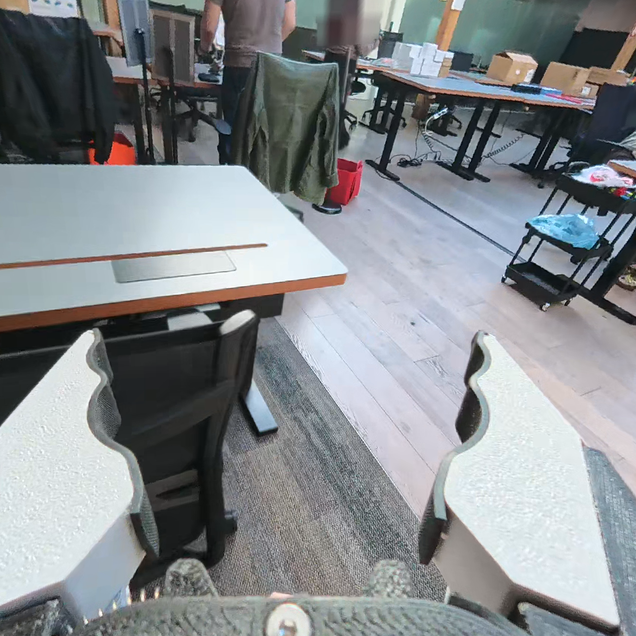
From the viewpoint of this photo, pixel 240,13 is 2.43 metres away.
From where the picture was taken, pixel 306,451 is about 1.40 metres away.
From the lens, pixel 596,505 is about 0.07 metres away.
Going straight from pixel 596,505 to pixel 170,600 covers 0.07 metres.
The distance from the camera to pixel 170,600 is 0.05 metres.
